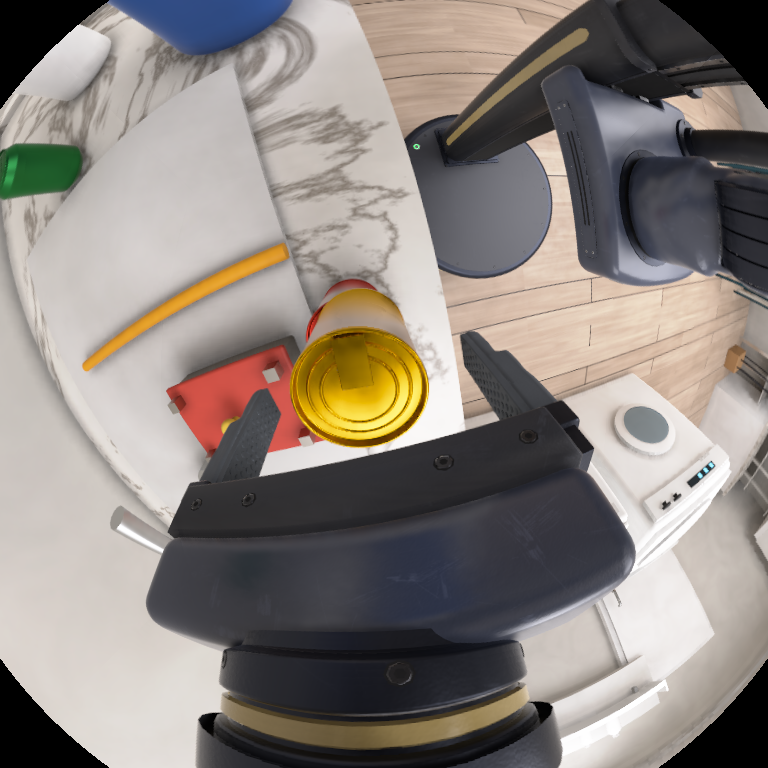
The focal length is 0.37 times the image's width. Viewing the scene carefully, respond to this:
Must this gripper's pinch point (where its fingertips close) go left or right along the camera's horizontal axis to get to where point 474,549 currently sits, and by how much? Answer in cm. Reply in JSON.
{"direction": "right", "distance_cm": 2.6}

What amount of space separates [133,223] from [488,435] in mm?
370

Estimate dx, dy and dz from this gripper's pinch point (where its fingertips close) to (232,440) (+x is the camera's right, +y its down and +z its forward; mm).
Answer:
(-58, 30, -41)

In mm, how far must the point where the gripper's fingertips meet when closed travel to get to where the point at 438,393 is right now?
189

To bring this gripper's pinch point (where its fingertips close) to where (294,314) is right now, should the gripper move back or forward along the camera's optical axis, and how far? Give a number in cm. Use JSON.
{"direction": "forward", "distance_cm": 10.6}

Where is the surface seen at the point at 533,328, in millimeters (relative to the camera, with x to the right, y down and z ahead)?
(726, -270, 1234)

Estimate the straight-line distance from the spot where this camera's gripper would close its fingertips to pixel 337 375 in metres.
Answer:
0.035

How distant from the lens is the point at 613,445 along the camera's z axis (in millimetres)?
1048

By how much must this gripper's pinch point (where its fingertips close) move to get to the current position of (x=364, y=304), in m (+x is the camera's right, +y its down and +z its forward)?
(0.001, -0.037, -0.012)

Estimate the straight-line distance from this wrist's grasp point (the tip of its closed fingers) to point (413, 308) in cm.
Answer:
14.5

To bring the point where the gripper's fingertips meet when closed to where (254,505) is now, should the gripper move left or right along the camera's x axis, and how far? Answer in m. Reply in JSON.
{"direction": "left", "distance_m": 0.022}

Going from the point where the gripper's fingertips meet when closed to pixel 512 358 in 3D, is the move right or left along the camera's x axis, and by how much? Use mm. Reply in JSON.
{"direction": "right", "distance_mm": 65}

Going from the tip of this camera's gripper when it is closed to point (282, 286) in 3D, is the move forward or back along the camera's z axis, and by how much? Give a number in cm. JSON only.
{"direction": "forward", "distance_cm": 9.1}

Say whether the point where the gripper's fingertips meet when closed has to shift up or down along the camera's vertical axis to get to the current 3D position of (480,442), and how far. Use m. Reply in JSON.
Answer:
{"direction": "down", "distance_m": 0.018}

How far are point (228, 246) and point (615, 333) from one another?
72.51 inches

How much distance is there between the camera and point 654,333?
1.275 metres

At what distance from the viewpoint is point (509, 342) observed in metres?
1.265

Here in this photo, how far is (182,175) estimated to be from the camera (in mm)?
174

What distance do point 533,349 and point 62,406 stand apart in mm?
1702

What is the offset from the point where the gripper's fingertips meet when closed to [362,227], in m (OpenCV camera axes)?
(-0.009, -0.139, 0.077)
